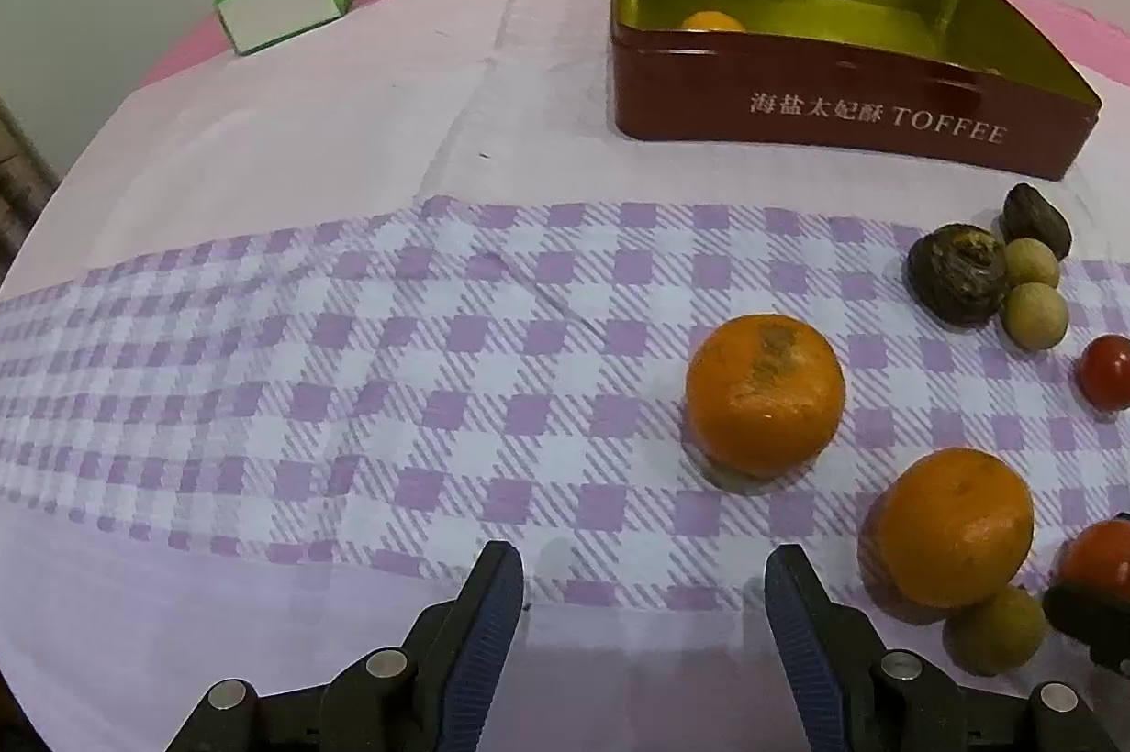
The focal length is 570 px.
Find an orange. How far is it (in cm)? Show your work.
Position in the image: (763, 388)
Edges: (731, 320), (797, 466)
Apparent span = sqrt((797 - 731)^2 + (466 - 320)^2) = 160 px
Actual span ≈ 4.0 cm
Distance from the camera = focal length * actual span / apparent span = 570 * 4.0 / 160 = 14.2 cm
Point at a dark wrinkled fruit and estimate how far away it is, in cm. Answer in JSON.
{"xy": [956, 264], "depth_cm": 16.2}
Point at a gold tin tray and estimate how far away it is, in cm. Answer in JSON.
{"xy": [849, 7], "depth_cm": 28.4}
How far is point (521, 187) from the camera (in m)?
0.202
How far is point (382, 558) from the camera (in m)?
0.138
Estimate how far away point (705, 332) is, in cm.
17.4
